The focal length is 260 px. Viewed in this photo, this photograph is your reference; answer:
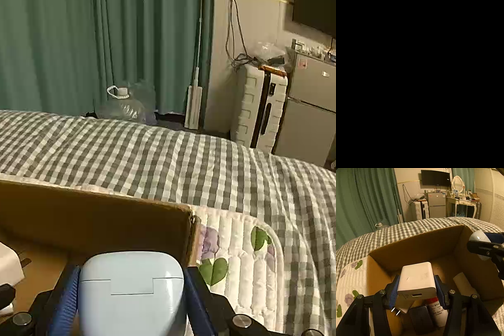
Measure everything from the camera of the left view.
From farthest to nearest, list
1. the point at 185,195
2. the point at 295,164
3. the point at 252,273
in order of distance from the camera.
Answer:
1. the point at 295,164
2. the point at 185,195
3. the point at 252,273

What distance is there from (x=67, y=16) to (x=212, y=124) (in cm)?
139.5

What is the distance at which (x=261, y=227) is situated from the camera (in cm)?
28.1

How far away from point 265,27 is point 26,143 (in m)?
1.786

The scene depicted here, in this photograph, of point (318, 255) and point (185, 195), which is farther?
point (185, 195)

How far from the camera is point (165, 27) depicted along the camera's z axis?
176.8 centimetres

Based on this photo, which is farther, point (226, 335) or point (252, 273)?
point (252, 273)

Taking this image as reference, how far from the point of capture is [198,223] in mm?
155

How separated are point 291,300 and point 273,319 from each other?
1.08 inches

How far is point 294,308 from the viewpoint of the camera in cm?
20.0

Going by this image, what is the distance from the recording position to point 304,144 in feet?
5.021

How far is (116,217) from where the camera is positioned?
18.0 centimetres

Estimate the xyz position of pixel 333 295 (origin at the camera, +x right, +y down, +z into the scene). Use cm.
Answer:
(17.5, 11.7, 19.6)

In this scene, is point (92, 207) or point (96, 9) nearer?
point (92, 207)

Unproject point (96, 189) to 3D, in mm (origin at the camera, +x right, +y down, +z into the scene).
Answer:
(-91, 27, 314)

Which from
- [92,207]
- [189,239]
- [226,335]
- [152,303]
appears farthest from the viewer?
[92,207]

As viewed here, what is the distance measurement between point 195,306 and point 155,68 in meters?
2.084

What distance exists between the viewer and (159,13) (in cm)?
172.6

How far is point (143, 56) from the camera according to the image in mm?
1943

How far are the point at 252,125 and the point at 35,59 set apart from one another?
136.3 cm

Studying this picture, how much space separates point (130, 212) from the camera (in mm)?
174

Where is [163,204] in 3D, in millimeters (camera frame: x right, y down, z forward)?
(-3, 23, 163)

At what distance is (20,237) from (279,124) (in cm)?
160.9
